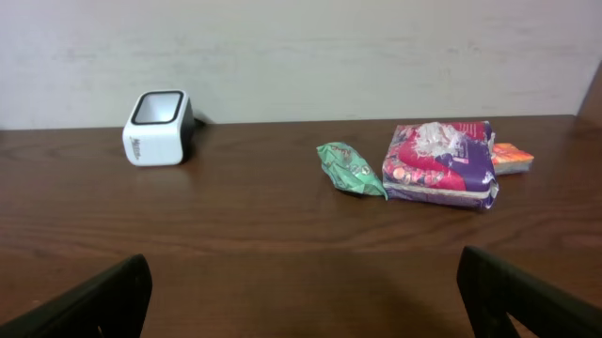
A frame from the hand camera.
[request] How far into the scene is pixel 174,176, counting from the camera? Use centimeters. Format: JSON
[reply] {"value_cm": 45.2}
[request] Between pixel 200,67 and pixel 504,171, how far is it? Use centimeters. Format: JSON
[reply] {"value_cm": 52.1}
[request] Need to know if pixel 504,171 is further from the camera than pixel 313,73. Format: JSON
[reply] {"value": false}
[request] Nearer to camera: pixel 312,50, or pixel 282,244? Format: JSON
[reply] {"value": "pixel 282,244"}
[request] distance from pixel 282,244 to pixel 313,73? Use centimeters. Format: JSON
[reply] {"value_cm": 35.0}
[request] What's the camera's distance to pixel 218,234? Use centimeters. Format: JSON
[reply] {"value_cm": 34.4}
